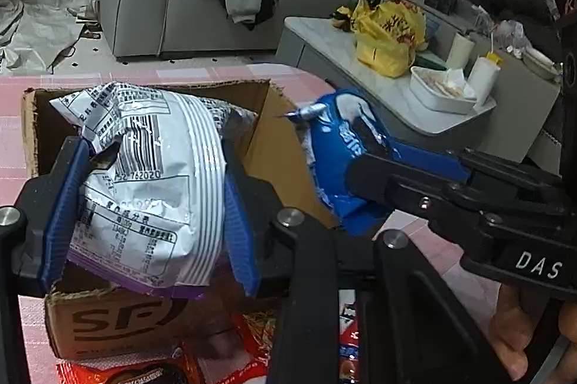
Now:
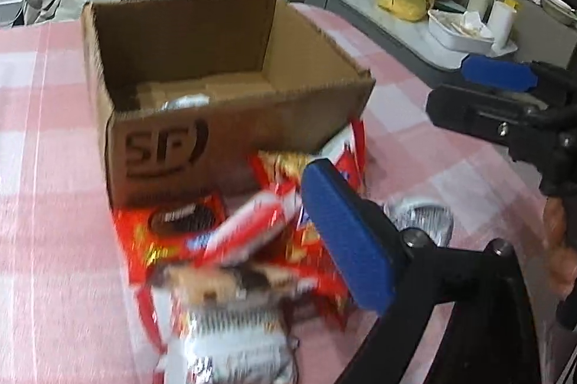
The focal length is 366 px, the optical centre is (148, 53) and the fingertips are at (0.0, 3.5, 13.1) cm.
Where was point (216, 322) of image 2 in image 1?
out of view
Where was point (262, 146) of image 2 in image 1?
[248, 308]
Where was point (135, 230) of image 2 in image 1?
out of view
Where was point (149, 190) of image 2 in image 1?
[105, 346]
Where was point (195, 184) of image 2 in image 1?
[165, 334]
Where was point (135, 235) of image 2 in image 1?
out of view
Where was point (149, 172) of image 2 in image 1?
[106, 335]
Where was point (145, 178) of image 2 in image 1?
[100, 339]
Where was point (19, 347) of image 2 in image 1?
out of view
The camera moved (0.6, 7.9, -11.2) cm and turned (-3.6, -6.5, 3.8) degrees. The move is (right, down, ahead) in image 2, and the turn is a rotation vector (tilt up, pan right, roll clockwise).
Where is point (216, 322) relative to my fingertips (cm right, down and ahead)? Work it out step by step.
In image 1: out of view, so can't triangulate
Depth ~ 19.3 cm
Right of the camera ~ 4.6 cm
Down from the camera ~ 18.1 cm
From the fingertips = (right, down, depth) - fingertips = (4.6, 18.1, 19.3) - (0.0, 3.5, 13.1) = (4.6, 14.6, 6.2) cm
Between the fingers? no
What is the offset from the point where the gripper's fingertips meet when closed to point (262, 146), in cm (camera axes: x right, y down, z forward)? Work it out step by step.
In image 1: (248, 308)
Lens distortion: too large to triangulate
Depth ~ 32.7 cm
Right of the camera ~ 10.8 cm
Down from the camera ~ 8.8 cm
From the fingertips = (right, down, depth) - fingertips = (10.8, 8.8, 32.7) - (0.0, 3.5, 13.1) = (10.8, 5.3, 19.6) cm
Between the fingers? no
